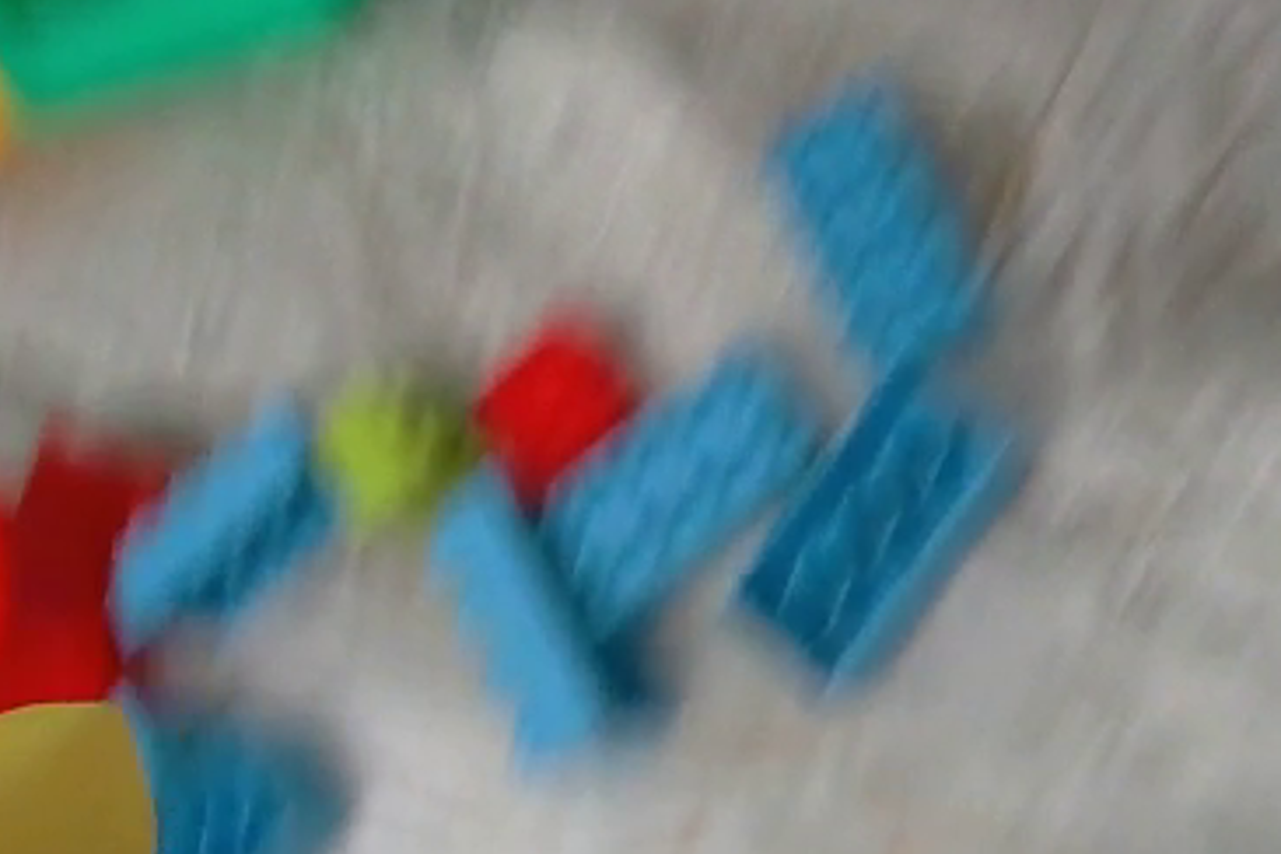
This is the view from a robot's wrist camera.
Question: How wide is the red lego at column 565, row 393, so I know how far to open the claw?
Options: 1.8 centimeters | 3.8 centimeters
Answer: 3.8 centimeters

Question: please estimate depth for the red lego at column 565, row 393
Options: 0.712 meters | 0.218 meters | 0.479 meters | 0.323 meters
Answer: 0.323 meters

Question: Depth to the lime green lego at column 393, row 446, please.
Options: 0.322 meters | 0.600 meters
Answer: 0.322 meters

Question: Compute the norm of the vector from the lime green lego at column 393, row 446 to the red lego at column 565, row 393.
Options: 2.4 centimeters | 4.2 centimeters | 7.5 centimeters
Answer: 4.2 centimeters

